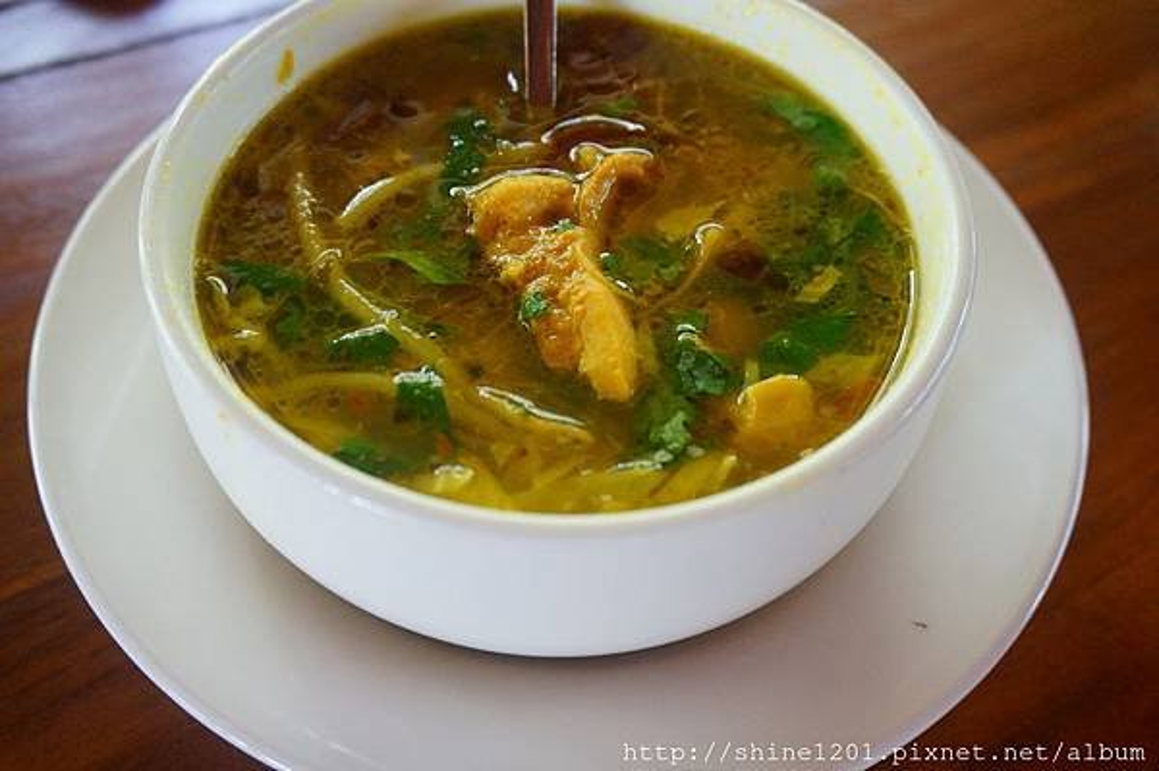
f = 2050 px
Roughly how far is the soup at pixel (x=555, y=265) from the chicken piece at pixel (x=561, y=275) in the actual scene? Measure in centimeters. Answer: 0.3 cm or so.
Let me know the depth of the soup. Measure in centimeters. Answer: That's 35.2 cm.
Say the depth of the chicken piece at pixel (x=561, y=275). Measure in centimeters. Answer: Around 35.0 cm.
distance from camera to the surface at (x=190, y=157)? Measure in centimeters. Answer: 34.4 cm.
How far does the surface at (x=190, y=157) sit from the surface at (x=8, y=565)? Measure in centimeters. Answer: My estimate is 7.6 cm.
